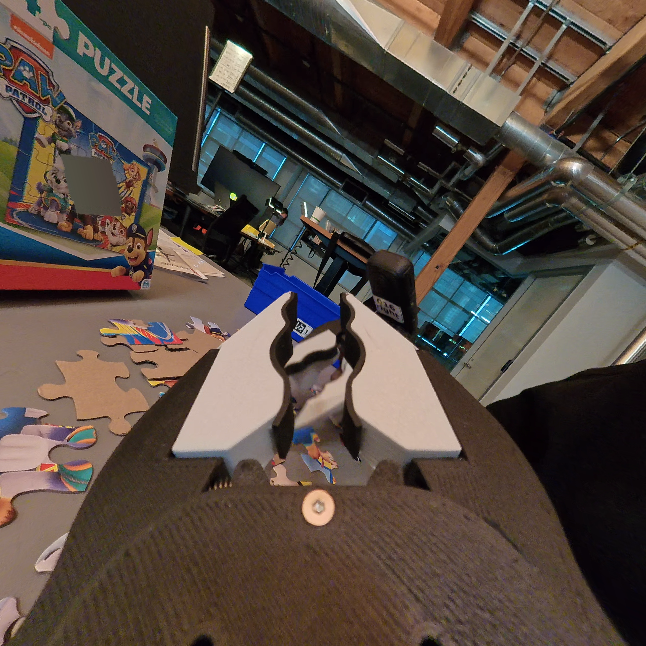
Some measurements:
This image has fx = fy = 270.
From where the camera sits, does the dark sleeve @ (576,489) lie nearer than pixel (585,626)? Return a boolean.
false

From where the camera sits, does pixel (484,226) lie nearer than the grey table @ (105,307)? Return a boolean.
false

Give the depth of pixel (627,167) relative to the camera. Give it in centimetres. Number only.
228.2

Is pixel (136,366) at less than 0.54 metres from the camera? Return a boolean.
true

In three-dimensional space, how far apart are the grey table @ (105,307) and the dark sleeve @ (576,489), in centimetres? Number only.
50.6

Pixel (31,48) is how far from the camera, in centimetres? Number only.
18.3

